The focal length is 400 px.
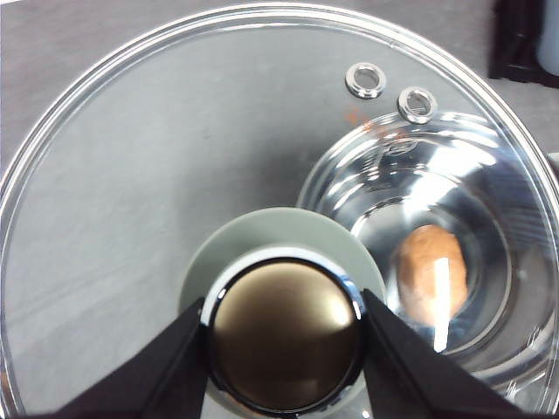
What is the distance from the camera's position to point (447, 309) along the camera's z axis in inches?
13.76

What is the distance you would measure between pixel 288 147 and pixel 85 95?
1.201 ft

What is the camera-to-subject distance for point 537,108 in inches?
20.09

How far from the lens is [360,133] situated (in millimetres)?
350

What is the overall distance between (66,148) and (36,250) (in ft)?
0.458

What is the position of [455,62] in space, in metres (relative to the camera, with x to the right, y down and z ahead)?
(0.069, -0.061, 0.167)

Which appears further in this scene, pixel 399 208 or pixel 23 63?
pixel 23 63

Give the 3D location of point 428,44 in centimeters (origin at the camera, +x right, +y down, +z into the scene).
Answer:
(5.7, -6.9, 16.6)

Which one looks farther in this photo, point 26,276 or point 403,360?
point 26,276

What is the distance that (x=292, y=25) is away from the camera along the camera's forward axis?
0.175 meters

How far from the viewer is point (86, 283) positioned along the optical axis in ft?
1.563

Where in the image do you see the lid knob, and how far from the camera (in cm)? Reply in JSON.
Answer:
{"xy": [286, 336], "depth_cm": 10.1}

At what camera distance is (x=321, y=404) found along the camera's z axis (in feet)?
0.325

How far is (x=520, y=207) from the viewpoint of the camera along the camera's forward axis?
0.184m

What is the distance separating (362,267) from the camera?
0.399ft

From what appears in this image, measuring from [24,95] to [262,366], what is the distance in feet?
2.064

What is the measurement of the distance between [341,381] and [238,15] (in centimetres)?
14.5

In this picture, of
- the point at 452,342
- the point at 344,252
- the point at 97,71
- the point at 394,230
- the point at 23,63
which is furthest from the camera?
the point at 23,63
